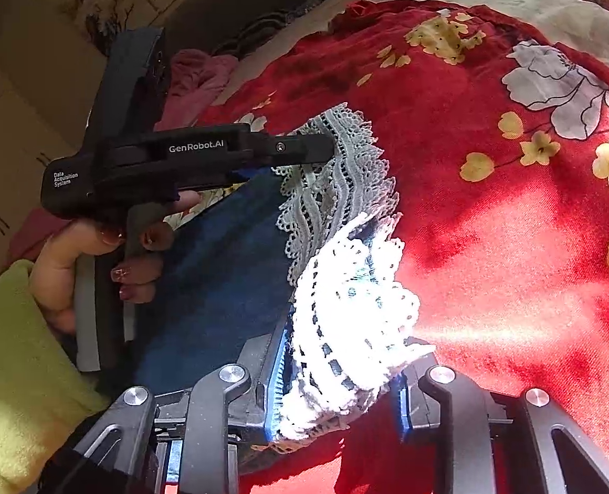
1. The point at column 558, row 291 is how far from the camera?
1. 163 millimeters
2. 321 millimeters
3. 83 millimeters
3
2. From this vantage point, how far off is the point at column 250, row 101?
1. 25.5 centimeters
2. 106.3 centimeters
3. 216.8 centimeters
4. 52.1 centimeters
4
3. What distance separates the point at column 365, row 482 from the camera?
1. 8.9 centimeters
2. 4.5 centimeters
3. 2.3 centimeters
1
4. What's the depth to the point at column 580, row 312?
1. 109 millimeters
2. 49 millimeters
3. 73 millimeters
3
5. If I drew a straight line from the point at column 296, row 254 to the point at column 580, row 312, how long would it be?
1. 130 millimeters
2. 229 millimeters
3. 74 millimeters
1
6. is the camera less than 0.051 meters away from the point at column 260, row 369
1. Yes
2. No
2
